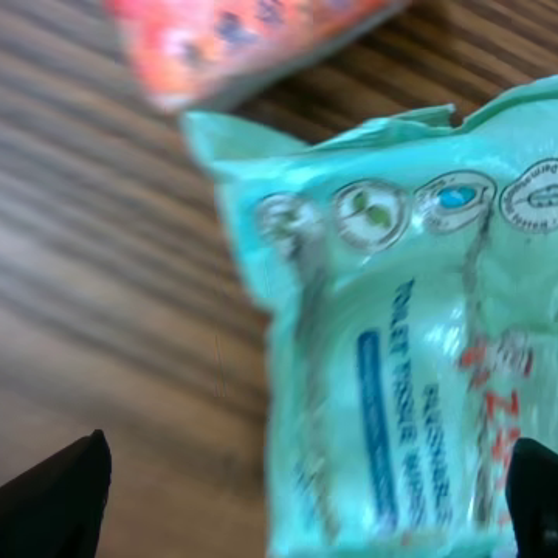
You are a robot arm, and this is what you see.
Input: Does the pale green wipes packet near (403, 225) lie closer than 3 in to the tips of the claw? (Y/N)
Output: Y
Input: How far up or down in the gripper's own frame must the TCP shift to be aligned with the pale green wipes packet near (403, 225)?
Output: up by 1.6 in
